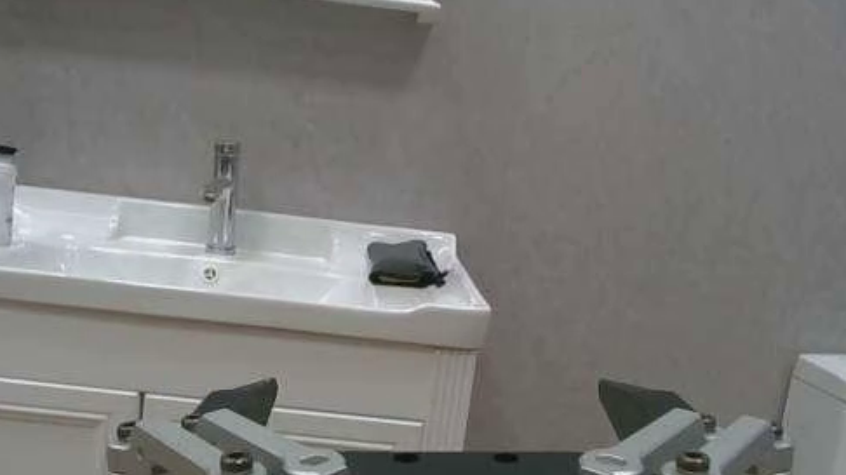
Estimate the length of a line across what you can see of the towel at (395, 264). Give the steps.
True span ≈ 11.1 cm
Opposite edges: (368, 266), (436, 262)
Span in the image = √((436 − 368)² + (266 − 262)²) = 68 px
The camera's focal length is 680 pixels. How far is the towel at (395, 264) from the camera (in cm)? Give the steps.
Distance = focal length × true span / span in the image = 680 × 11.1 / 68 = 111.0 cm
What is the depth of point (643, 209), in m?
1.229
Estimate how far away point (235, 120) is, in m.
1.188
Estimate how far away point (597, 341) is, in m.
1.266
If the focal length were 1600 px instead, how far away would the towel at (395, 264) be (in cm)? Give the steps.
Distance = focal length × true span / span in the image = 1600 × 11.1 / 68 = 261.2 cm
